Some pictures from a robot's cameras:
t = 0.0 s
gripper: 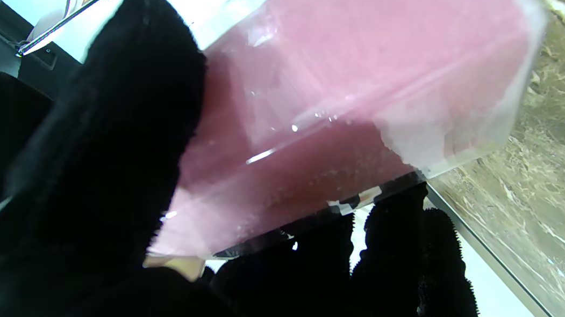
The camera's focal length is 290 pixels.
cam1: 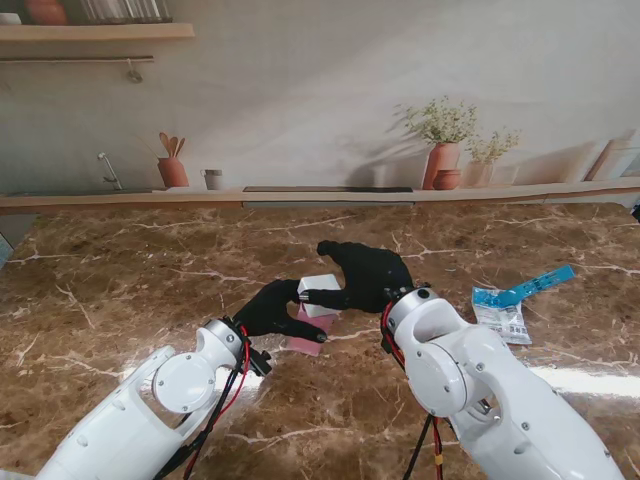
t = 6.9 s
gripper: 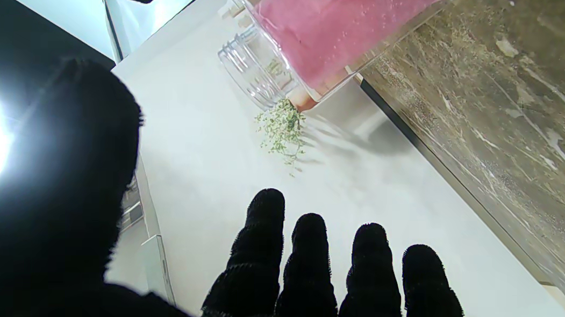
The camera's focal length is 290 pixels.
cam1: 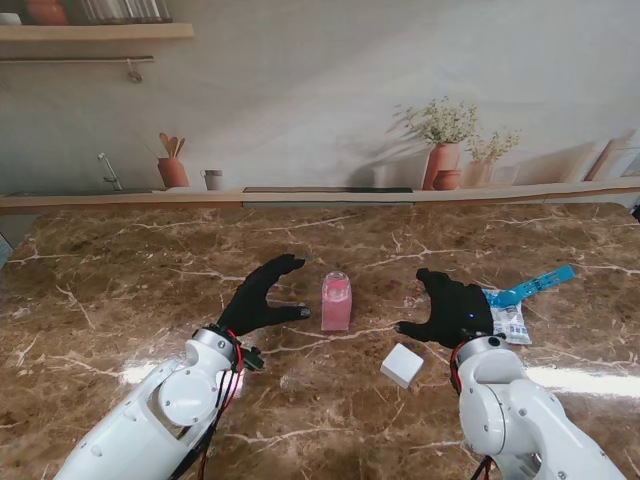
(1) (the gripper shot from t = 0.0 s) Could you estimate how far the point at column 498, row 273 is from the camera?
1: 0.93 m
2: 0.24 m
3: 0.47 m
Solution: 3
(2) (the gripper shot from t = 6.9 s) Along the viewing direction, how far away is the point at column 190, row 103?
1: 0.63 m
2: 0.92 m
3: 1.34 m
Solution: 2
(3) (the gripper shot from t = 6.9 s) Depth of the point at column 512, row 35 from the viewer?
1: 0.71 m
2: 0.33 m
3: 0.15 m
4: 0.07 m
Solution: 3
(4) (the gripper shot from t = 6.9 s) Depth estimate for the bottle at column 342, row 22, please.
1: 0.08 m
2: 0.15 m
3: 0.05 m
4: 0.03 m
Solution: 2
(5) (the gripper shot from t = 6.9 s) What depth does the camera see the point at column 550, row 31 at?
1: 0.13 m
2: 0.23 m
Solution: 1
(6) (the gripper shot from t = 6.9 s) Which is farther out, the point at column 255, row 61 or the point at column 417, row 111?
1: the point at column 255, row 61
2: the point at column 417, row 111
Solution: 2
